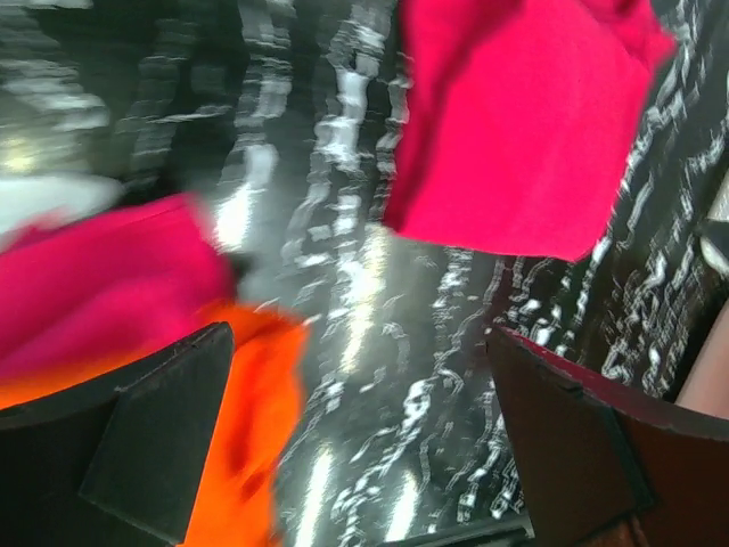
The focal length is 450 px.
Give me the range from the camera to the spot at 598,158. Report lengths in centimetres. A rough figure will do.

37 centimetres.

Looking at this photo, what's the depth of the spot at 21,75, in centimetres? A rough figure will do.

22 centimetres.

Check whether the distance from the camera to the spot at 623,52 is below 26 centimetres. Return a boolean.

False

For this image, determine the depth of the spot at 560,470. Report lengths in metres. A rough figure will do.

0.10 metres.

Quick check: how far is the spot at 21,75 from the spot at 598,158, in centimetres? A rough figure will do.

39 centimetres.

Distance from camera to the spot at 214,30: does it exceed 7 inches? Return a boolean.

True

